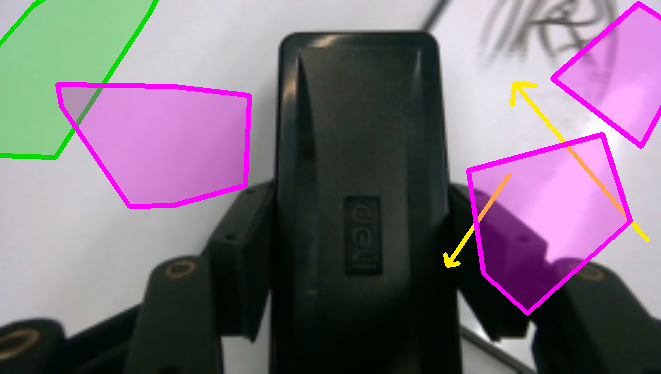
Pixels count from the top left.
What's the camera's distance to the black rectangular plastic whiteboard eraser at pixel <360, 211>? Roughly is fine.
0.08m or so.
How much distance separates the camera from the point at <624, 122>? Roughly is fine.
It's roughly 0.12m from the lens.
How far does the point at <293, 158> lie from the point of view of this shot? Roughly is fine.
Around 0.08m.
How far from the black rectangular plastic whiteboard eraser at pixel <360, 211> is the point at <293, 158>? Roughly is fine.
Around 0.02m.
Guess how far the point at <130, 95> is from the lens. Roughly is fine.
Approximately 0.14m.
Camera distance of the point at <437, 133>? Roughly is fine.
Depth: 0.09m.
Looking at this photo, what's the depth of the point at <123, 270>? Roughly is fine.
I'd estimate 0.13m.
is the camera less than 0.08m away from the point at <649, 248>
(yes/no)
No
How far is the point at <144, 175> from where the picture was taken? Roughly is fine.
0.14m or so.
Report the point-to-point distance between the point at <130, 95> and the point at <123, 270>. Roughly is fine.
roughly 0.07m
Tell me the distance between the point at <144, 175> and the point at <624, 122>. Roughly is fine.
0.18m
